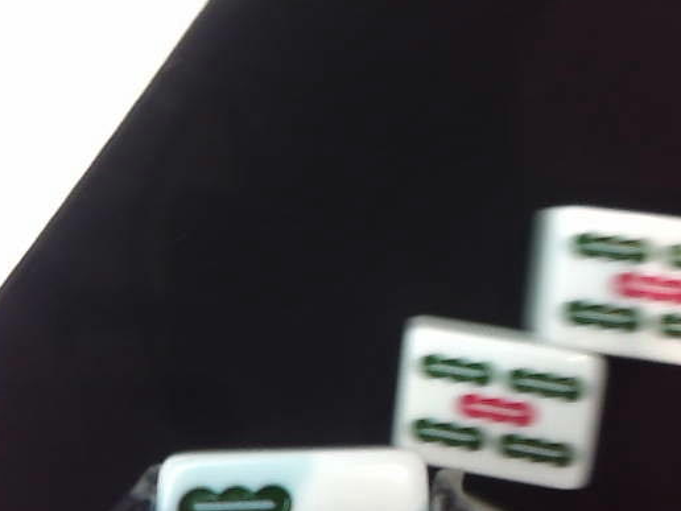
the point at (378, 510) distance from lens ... 92 mm.
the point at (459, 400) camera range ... 140 mm.
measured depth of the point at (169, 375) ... 173 mm.
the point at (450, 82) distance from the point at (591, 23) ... 38 mm.
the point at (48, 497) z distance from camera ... 181 mm.
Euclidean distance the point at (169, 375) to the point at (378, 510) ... 98 mm.
